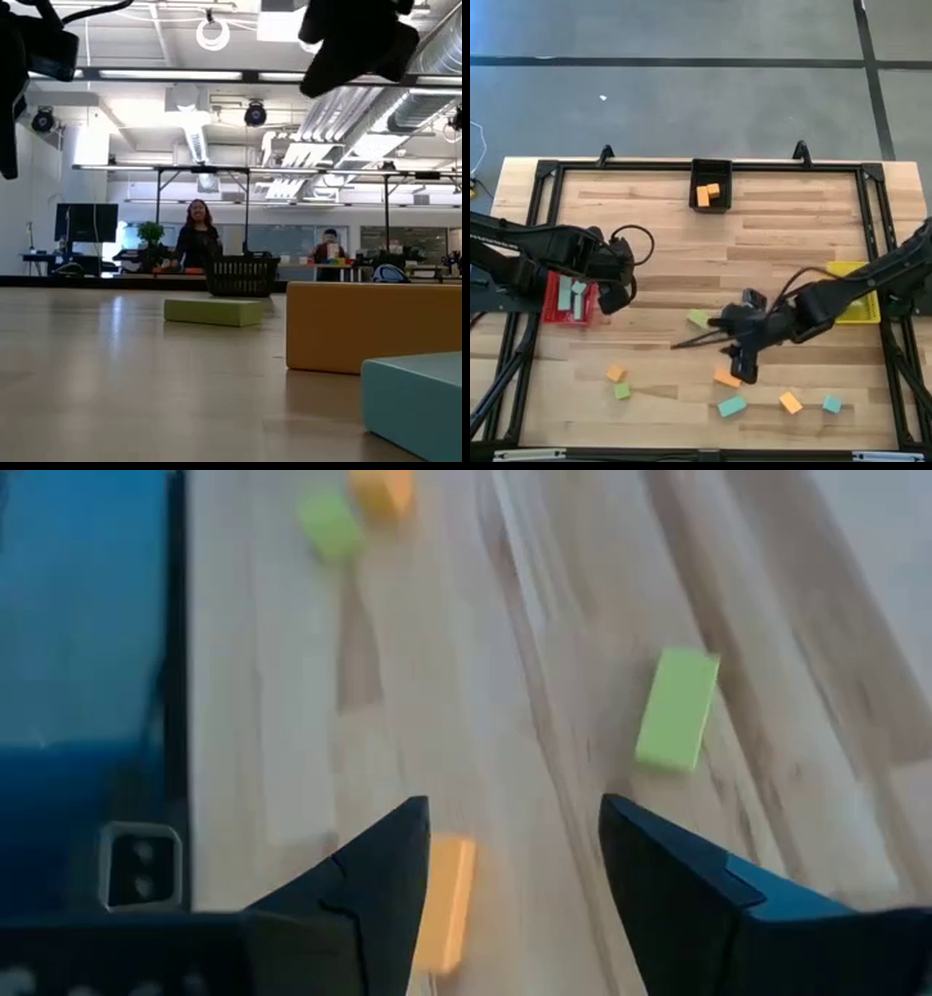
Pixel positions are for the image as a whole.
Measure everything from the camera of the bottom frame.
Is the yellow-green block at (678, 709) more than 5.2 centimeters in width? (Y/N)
N
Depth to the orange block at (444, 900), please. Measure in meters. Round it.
0.22 meters
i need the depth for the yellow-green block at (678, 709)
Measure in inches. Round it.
9 inches
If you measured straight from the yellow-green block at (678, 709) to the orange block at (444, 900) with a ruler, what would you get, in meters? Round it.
0.15 meters
